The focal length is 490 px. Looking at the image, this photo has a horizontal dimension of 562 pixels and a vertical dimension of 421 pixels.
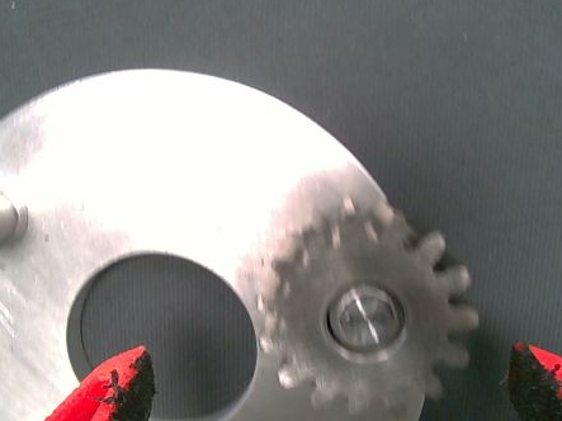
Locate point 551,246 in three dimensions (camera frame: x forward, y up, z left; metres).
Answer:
(0.117, -0.009, -0.066)

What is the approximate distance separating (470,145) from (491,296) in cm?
3.8

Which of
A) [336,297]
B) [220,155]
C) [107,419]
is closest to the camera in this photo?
[107,419]

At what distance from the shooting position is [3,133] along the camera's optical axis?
0.383ft

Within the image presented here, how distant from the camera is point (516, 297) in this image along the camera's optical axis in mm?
120

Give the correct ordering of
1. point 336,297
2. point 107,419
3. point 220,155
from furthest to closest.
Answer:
point 220,155, point 336,297, point 107,419

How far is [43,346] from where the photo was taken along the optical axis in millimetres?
124

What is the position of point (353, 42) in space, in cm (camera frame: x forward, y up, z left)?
(11.6, 3.9, -1.7)

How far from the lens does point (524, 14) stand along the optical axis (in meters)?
0.11

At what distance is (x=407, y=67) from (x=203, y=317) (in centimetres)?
7.9

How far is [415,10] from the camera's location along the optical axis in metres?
0.11

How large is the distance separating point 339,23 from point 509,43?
0.04 m

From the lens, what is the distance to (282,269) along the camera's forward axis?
9.4 centimetres

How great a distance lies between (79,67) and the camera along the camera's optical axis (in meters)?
0.12

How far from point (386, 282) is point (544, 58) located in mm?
66

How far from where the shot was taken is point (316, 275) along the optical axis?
93mm

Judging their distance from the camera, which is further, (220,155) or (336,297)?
(220,155)

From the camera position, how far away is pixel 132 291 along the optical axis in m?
0.13

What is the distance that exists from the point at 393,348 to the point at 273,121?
55 mm

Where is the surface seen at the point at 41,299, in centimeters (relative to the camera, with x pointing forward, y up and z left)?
(12.2, -2.3, 6.1)

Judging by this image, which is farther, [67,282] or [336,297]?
[67,282]

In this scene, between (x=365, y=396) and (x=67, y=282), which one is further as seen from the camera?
(x=67, y=282)
